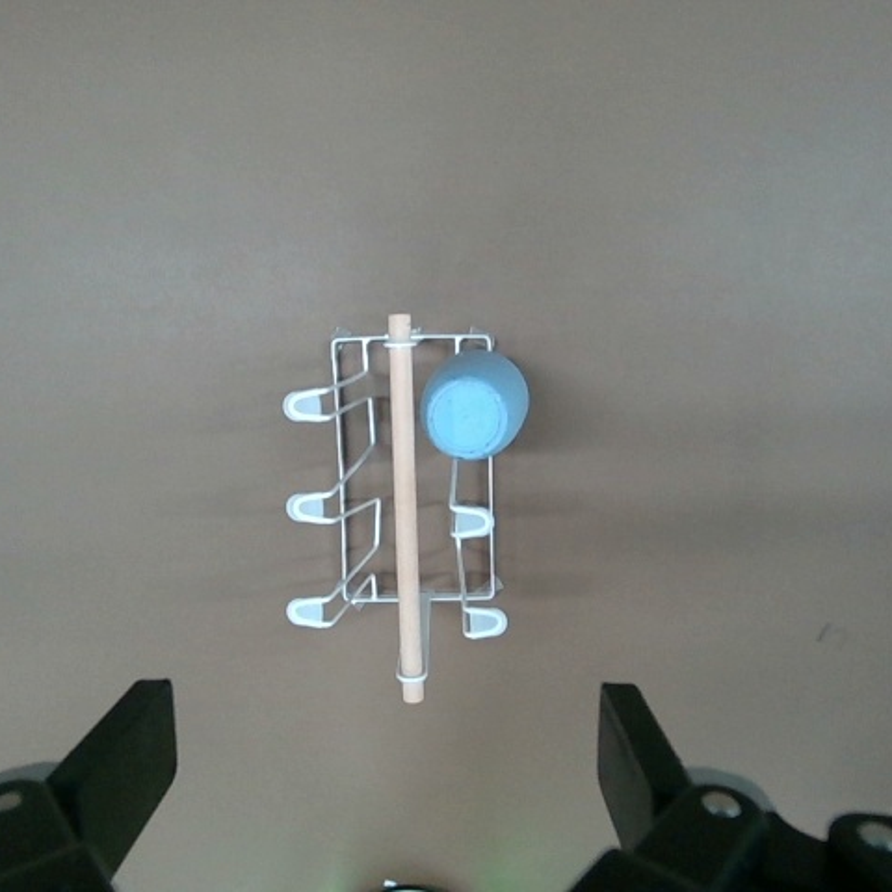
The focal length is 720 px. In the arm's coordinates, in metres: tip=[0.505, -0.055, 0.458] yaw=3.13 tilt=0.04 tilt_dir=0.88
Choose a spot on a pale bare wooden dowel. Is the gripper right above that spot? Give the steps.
Pale bare wooden dowel: pixel (398, 324)
Spot straight below the gripper: (434, 461)
Error right in the image ~ -0.016 m
Error up in the image ~ 0.107 m
Image right, in the arm's axes = (cos(yaw), sin(yaw)) = (cos(3.13), sin(3.13)) = (-1.000, 0.012)
Image up, in the arm's axes = (-sin(yaw), cos(yaw)) = (-0.012, -1.000)
Move = error right * image right + error up * image up = -0.016 * (-1.000, 0.012) + 0.107 * (-0.012, -1.000) = (0.015, -0.107) m
Goal = tip + move = (0.505, -0.055) + (0.015, -0.107) = (0.520, -0.162) m
Length of the move = sqrt(0.015**2 + (-0.107)**2) = 0.108 m
Lined up (within 0.02 m)? 0.108 >= 0.02, so no
